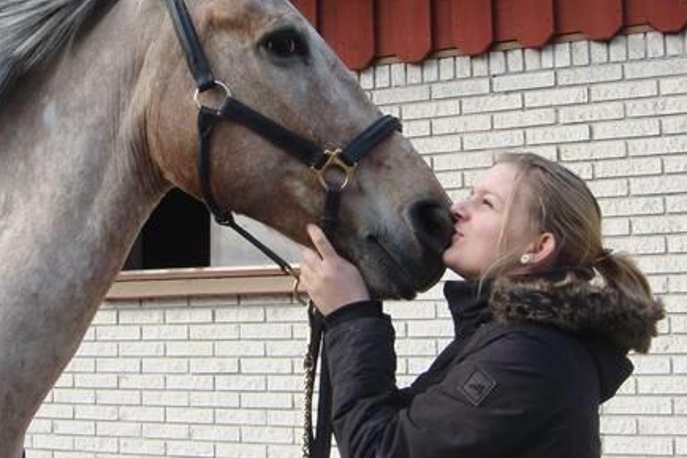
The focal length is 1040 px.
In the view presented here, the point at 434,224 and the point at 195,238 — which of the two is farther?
the point at 195,238

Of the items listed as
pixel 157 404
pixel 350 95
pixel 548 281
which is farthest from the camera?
pixel 157 404

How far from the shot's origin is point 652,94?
167 inches

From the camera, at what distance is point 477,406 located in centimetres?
170

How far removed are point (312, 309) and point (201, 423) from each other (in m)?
3.04

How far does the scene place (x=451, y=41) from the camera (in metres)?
4.64

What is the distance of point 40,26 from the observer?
2.10m

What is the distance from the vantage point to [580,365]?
1.80 m

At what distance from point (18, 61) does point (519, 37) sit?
9.33 feet

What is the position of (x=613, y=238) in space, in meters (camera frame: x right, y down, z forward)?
(1.10, 0.04, 4.29)

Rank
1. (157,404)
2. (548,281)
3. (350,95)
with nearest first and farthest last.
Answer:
(548,281) → (350,95) → (157,404)

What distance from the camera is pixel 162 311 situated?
5.22 metres

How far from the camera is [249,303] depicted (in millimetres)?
4968

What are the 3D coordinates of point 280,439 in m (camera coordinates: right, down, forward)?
(-0.29, 0.98, 4.87)

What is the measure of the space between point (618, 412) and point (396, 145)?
243 centimetres

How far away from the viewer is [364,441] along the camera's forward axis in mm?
1762

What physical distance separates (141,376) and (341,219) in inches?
135

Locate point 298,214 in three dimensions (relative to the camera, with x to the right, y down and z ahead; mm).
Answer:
(-92, -29, 2102)

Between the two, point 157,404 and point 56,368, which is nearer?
point 56,368

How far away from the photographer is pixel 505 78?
4516mm

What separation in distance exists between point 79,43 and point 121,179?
12.5 inches

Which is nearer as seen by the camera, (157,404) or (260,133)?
(260,133)

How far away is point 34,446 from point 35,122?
3932 mm
